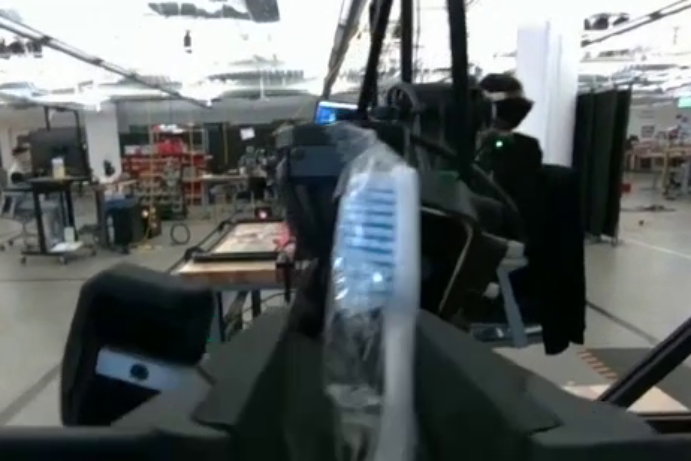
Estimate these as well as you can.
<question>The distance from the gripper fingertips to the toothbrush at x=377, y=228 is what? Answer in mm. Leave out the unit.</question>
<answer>27</answer>
